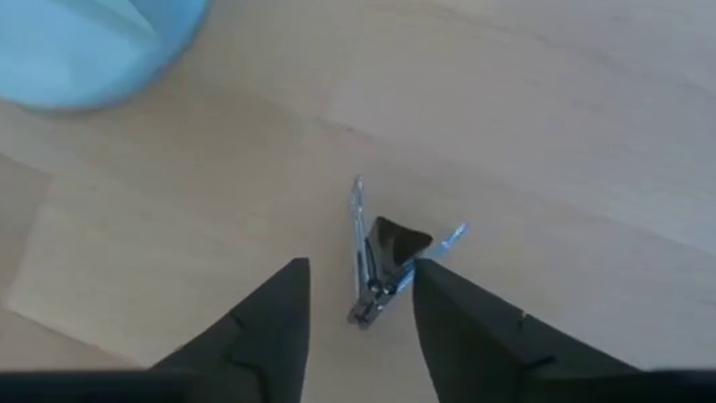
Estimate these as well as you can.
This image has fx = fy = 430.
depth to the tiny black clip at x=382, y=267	13.5 cm
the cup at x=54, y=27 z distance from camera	13.7 cm
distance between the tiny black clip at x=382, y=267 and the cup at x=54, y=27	13.3 cm
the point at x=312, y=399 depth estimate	13.3 cm
